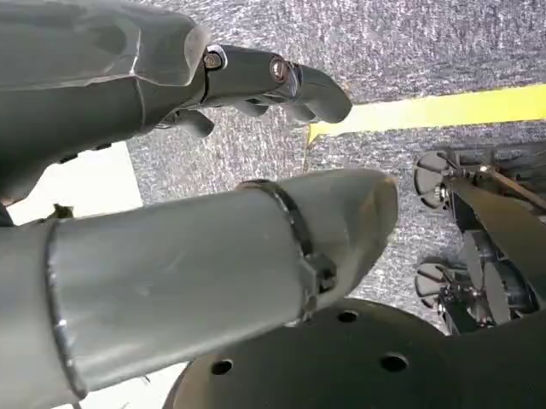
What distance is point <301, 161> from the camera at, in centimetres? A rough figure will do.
Its depth is about 69 cm.
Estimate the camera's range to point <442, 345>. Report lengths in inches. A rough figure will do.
5 in.
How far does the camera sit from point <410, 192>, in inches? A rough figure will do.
Close to 23 in.
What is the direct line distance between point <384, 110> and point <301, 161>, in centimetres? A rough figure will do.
approx 18 cm
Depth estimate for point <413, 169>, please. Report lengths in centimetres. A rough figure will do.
It's 58 cm away.
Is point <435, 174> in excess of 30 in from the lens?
no
